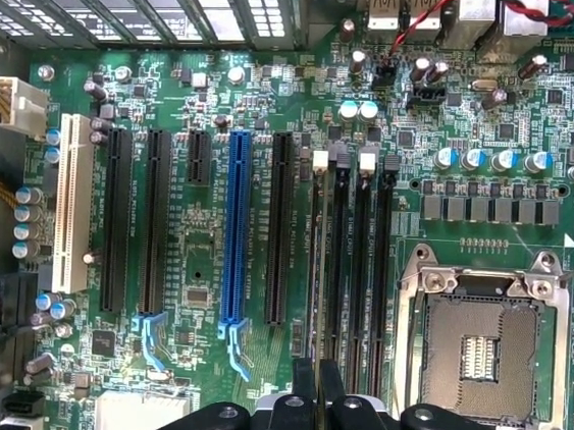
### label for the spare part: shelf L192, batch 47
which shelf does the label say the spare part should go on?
shelf L192

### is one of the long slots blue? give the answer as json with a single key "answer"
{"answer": "yes"}

### How far away does pixel <566, 384> sit from the point where this was shot, in meters?
0.182

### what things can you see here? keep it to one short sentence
a green circuit board with long slots, a square metal-framed socket, small capacitors and a black gripper.

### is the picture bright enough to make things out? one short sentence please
yes, it's well lit and most of the details are easy to make out.

### Checking: how far is the motherboard at <213, 93> from my camera right now, in meters?
0.200

### Quick one: depth of the open CPU socket at <477, 358>, in meters?
0.186

### camera to the ram at <314, 277> distance pls
(in meters)
0.192

